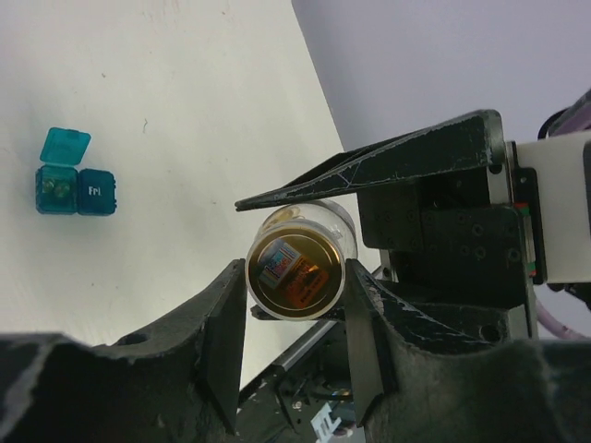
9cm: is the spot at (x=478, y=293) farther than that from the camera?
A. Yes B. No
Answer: A
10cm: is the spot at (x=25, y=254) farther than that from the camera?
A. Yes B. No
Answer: A
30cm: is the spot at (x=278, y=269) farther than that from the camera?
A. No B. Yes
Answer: A
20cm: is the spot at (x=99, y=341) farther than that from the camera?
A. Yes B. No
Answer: A
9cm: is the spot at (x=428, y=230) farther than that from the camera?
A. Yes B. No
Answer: A
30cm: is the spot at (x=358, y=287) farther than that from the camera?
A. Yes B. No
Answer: B
